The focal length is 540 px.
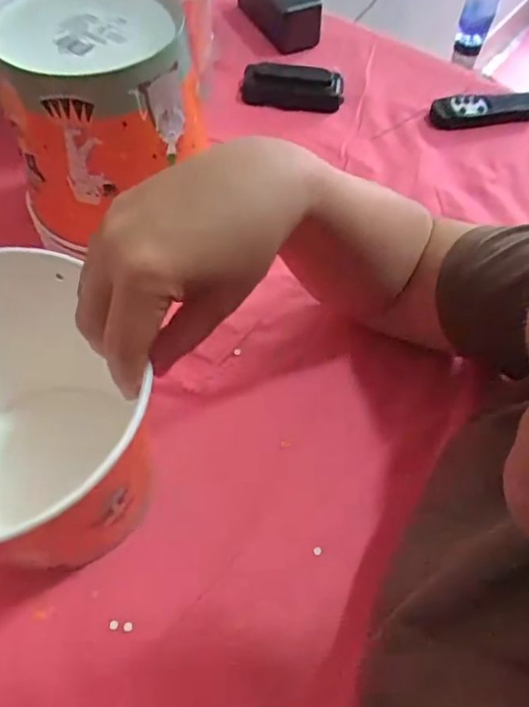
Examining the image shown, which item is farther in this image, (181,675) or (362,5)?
(362,5)

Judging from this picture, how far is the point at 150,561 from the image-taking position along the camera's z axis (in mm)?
344

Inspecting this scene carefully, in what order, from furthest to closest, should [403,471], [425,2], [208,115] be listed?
[425,2] > [208,115] > [403,471]

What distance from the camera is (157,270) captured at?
21.8 cm

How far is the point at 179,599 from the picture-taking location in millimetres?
334

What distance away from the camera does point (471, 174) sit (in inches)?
21.18

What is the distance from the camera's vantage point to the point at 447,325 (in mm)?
354

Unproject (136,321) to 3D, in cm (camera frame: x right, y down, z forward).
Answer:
(-5.4, -1.3, 23.0)

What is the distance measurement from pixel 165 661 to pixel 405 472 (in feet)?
0.64

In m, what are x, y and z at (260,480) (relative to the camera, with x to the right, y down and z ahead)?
(-0.003, 0.090, 0.379)

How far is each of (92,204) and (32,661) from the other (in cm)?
30.3

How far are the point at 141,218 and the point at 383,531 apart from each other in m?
0.25

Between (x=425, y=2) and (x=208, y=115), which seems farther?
(x=425, y=2)

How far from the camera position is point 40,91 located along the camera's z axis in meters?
0.34

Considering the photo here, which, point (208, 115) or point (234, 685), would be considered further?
point (208, 115)

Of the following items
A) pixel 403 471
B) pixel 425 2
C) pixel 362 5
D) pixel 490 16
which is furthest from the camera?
pixel 490 16

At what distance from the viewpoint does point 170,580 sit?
0.34 metres

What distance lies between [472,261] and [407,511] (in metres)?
0.17

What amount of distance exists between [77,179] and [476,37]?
1.31m

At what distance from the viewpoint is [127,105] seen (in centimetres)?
35.1

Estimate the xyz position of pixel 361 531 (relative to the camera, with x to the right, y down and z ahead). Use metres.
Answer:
(0.065, 0.120, 0.358)

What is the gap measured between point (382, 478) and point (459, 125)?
42.2cm

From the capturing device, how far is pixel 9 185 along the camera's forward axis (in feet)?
1.80
